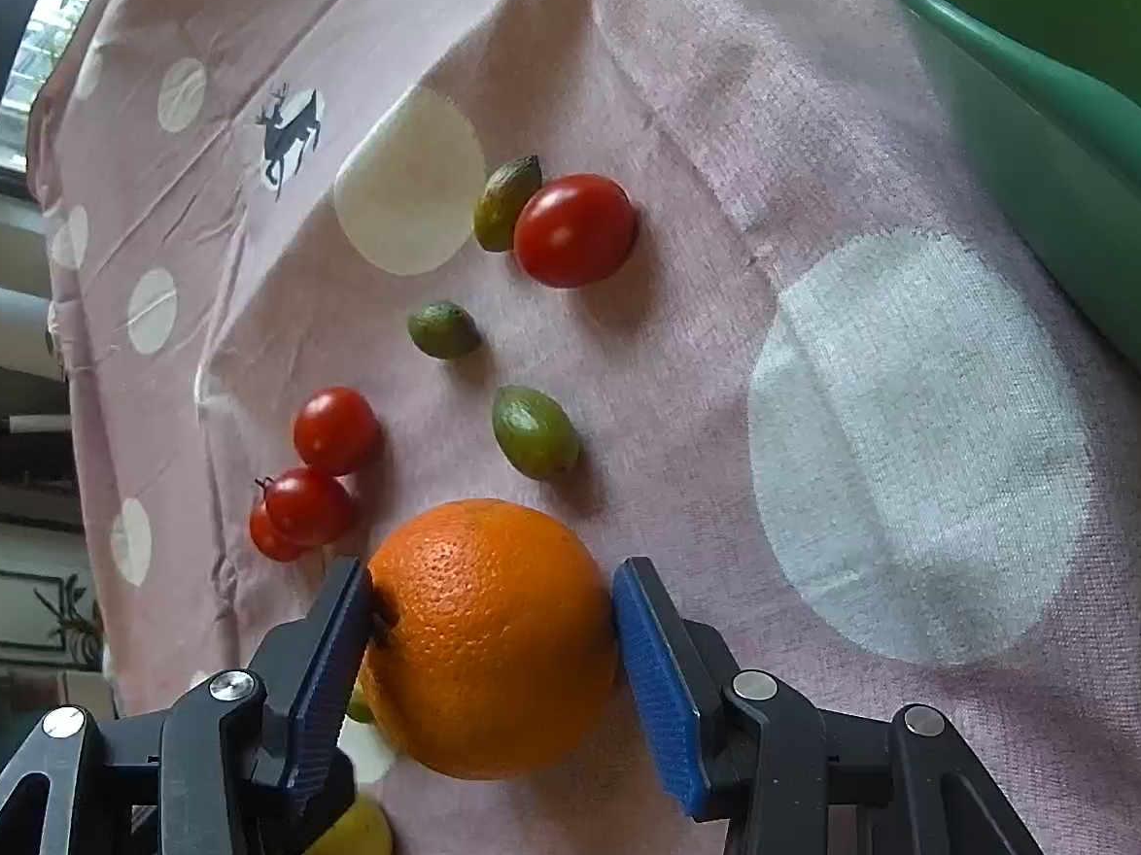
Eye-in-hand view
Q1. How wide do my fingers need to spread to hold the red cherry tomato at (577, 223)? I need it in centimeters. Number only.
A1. 2.9

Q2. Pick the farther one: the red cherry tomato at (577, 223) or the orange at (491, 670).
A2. red cherry tomato

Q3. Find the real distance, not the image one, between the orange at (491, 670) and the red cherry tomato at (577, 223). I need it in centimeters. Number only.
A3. 9.9

